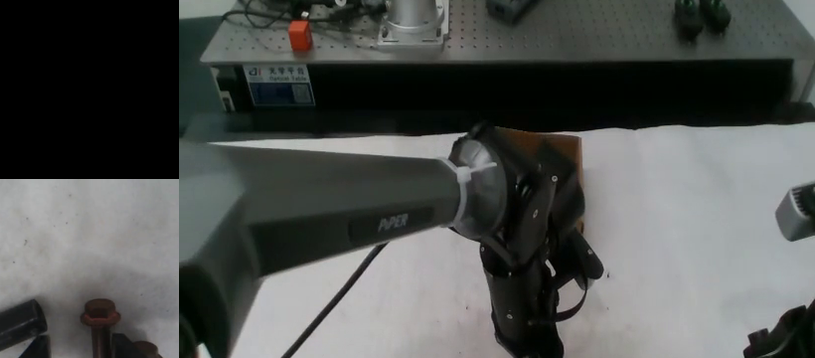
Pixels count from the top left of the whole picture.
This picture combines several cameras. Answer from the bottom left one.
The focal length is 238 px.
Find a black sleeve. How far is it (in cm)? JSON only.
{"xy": [7, 328], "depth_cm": 11.0}
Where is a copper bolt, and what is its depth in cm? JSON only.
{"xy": [100, 343], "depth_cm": 11.8}
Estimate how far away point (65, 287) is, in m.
0.13
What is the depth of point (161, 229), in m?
0.13
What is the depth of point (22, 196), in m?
0.12
